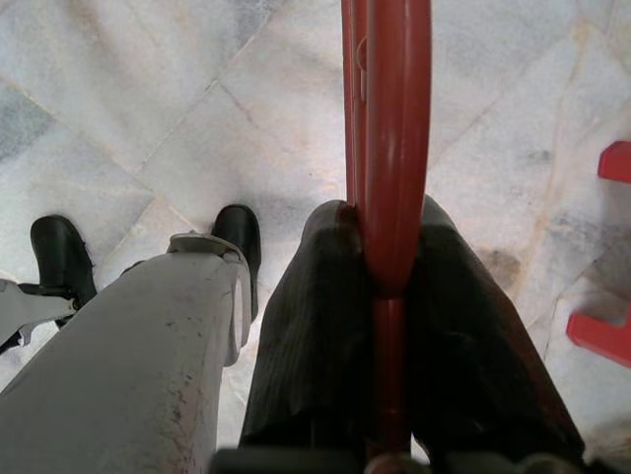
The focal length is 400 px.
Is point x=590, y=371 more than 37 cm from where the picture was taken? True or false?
True
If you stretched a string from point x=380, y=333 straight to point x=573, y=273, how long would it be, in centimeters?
Approx. 79.9 cm
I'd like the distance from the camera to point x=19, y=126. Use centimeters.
Approx. 58.9 cm
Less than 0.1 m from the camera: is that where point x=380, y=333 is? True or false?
True
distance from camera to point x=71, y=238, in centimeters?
Approx. 60.9 cm
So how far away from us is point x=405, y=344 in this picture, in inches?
Approx. 2.5 in
